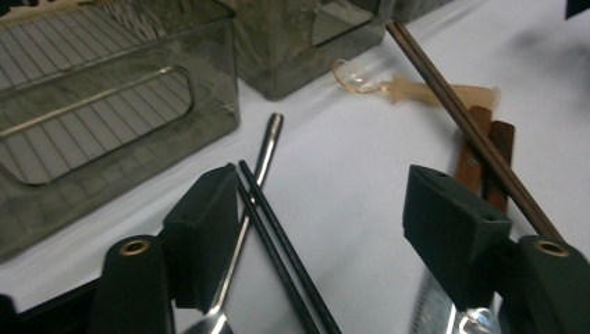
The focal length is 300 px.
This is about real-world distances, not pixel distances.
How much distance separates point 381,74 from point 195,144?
0.171m

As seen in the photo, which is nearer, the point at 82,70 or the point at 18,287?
the point at 82,70

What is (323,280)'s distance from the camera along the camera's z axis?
148mm

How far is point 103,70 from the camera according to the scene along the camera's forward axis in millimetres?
121

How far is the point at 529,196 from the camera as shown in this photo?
6.62 inches

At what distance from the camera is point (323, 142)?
206mm

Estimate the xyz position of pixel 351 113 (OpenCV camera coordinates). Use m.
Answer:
(0.042, -0.040, 0.227)

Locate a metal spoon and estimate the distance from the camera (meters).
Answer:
(265,149), 0.198 meters

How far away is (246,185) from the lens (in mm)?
181

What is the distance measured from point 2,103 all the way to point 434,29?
35.7 cm

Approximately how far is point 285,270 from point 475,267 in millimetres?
95

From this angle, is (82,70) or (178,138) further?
(178,138)

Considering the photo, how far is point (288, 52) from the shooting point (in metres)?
0.204

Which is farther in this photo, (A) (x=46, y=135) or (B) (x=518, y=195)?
(A) (x=46, y=135)

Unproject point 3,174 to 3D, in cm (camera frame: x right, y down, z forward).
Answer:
(-11.5, 0.3, 11.8)

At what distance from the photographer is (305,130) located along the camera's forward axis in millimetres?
213

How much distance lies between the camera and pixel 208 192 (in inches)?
3.13

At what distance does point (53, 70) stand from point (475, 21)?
420 mm
